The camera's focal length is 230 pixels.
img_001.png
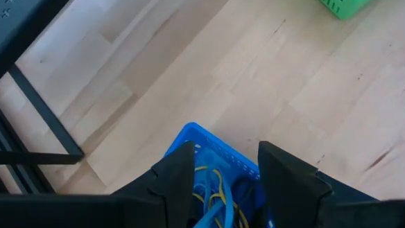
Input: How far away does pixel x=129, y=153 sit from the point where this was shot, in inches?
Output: 10.9 in.
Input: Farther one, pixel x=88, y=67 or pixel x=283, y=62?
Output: Pixel x=88, y=67.
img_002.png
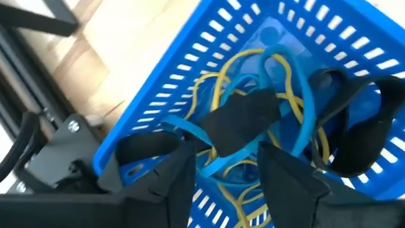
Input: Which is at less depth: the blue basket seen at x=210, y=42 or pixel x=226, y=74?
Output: The blue basket seen at x=210, y=42.
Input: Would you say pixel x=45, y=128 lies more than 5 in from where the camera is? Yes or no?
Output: Yes.
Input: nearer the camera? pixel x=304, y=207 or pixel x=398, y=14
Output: Pixel x=304, y=207.
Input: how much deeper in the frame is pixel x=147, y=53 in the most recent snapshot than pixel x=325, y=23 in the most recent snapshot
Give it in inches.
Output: 3.0 in.
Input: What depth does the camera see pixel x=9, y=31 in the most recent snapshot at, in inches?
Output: 8.6 in.
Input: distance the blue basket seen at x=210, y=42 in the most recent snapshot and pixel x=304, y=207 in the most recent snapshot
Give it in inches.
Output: 3.7 in.
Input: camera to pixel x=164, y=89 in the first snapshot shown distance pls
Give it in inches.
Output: 11.1 in.
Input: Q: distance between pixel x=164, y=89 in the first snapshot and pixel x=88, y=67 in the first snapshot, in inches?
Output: 4.9 in.
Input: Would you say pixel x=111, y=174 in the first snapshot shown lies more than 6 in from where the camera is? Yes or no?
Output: Yes.
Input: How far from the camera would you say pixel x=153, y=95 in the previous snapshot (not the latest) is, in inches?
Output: 11.2 in.
